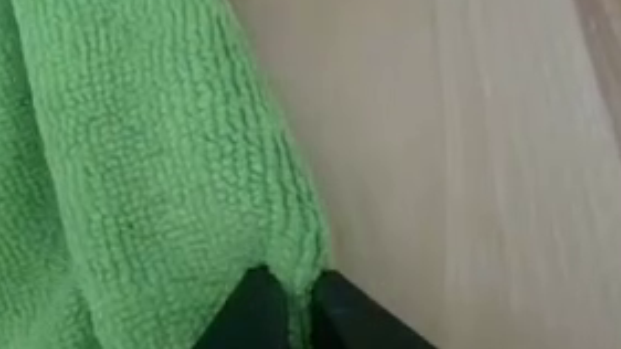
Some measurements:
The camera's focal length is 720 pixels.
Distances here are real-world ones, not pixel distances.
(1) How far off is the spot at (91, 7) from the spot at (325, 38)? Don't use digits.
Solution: Five centimetres.
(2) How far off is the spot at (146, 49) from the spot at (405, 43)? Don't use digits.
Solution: Five centimetres.
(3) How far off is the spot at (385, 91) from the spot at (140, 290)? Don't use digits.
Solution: Six centimetres.
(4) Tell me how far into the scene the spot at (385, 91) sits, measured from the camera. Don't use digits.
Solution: Fifteen centimetres.
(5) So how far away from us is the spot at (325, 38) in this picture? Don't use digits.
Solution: Fifteen centimetres.
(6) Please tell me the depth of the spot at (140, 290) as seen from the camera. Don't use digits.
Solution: Twelve centimetres.
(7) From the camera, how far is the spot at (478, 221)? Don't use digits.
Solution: Fourteen centimetres.
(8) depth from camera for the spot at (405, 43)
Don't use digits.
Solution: Fifteen centimetres.
